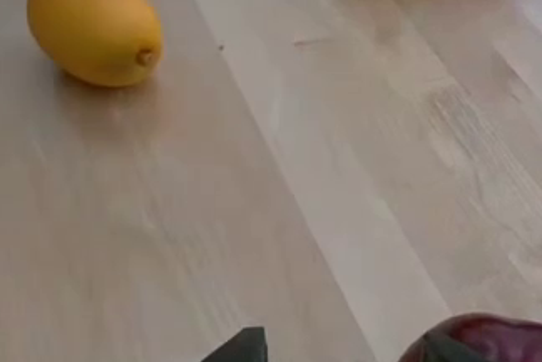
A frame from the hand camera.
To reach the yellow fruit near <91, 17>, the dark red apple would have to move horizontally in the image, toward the left.
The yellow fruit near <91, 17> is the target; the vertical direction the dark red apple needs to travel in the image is up.
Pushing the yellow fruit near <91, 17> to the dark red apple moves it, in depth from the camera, closer
